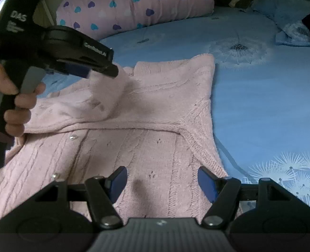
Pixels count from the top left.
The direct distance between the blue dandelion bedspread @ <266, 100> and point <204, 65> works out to 12 centimeters.
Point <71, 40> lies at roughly 14 centimeters from the camera.
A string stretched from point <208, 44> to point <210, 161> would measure 36 centimeters.
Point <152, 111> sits 25 centimeters from the camera.
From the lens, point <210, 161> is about 17 centimeters away.
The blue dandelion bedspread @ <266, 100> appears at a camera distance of 21 centimeters.
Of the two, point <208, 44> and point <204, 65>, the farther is point <208, 44>.
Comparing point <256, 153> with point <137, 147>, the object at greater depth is point <137, 147>.
